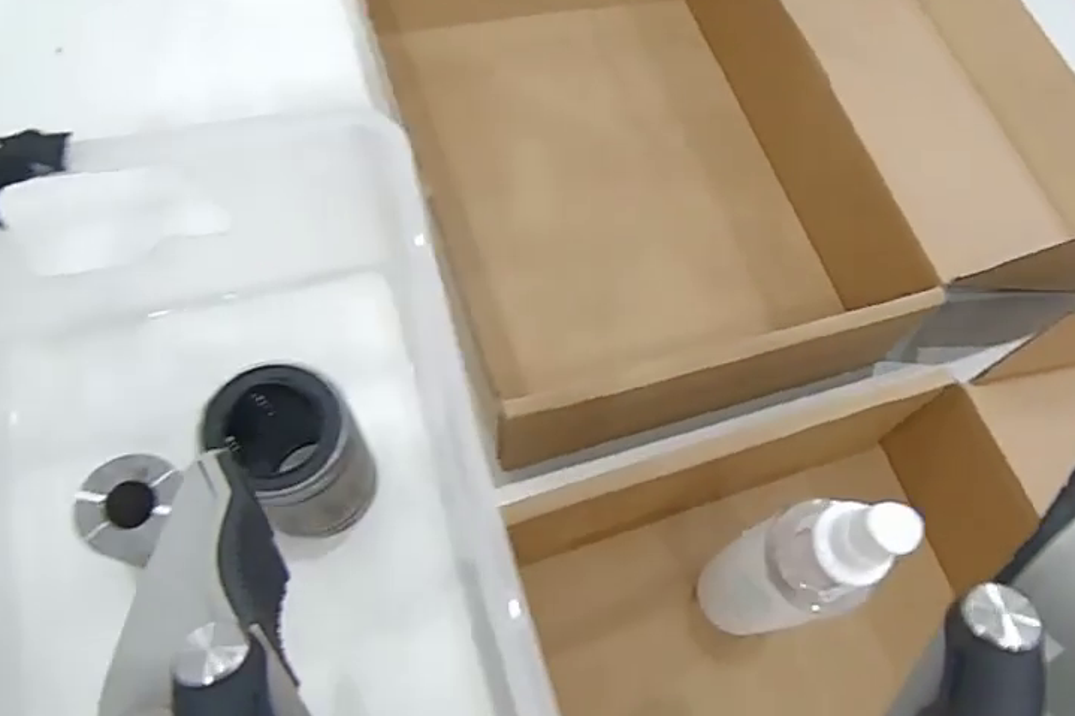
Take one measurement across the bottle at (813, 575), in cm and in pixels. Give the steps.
True size ≈ 4.0 cm
Edge pixels: (791, 506), (828, 618)
Size in pixels = √((828 − 791)² + (618 − 506)²) = 118 px
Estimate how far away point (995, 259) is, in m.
0.37
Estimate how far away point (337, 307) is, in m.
0.34
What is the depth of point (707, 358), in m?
0.29
